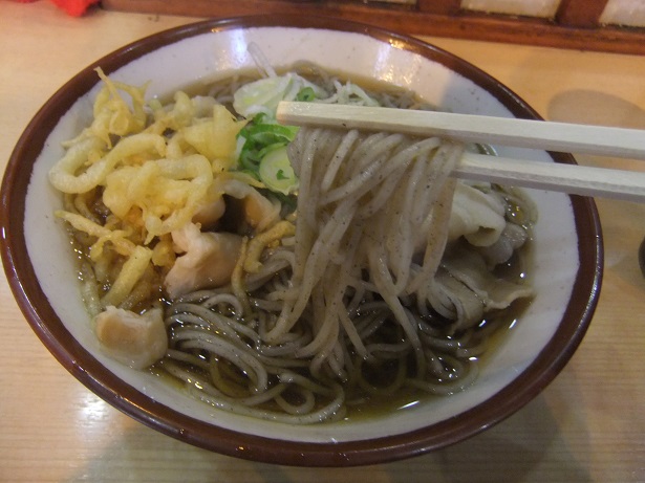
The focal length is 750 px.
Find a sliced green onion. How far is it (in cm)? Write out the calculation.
Pixel: (278, 171)
Edges: (271, 150), (286, 194)
Span in pixels = sqrt((286 - 271)^2 + (194 - 150)^2) = 46 px
True span: about 1.5 cm
Depth = focal length * true span / span in pixels = 750 * 1.5 / 46 = 24.5 cm
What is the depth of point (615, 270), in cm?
26.5
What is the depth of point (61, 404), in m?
0.22
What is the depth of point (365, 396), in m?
0.23
